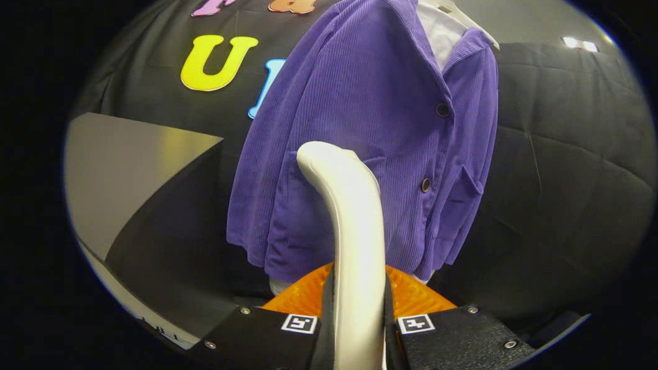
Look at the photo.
Work out how far the hanging purple jacket at (358,108) is from the camera's viewpoint. (Unit: centimetres)
The camera is 23.7 cm from the hanging purple jacket at (358,108).
For this image, determine the depth of the spot at (516,215). (Unit: centimetres)
I'd say 48.8 cm.
Work out how far the spot at (254,155) is from the camera's viewpoint. (Unit: centimetres)
Estimated at 26.7 cm.
Which is at less depth: the spot at (520,245) or the spot at (335,286)?
The spot at (335,286) is in front.
